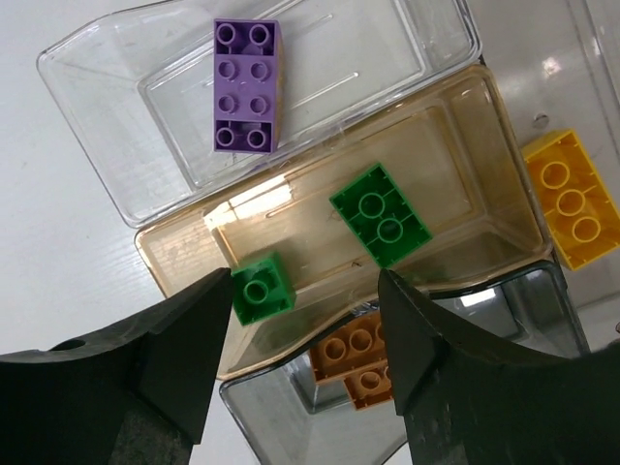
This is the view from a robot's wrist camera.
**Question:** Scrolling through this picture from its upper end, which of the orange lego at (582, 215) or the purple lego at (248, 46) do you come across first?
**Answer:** the purple lego

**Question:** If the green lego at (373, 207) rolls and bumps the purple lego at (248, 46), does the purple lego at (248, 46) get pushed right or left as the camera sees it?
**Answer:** left

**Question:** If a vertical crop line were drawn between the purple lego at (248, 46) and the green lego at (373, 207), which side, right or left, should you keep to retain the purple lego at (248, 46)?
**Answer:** left

